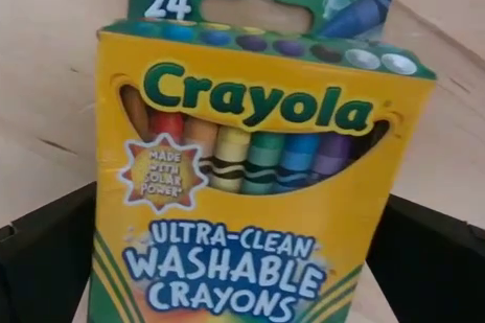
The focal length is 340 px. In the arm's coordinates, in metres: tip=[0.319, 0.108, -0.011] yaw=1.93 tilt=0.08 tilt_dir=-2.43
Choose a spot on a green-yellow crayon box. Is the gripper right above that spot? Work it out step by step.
Green-yellow crayon box: at (254, 156)
Spot straight below the gripper: (232, 194)
Error right in the image ≈ 0.002 m
Error up in the image ≈ 0.023 m
Image right, in the arm's axes = (cos(yaw), sin(yaw)) = (cos(1.93), sin(1.93)) = (-0.352, 0.936)
Image up, in the arm's axes = (-sin(yaw), cos(yaw)) = (-0.936, -0.352)
Move = error right × image right + error up × image up = 0.002 × (-0.352, 0.936) + 0.023 × (-0.936, -0.352) = (-0.022, -0.006) m
Goal = tip + move = (0.319, 0.108) + (-0.022, -0.006) = (0.297, 0.102) m
Distance to move = √((-0.022)² + (-0.006)²) = 0.023 m
Lined up (within 0.02 m)? 0.023 ≥ 0.02, so no
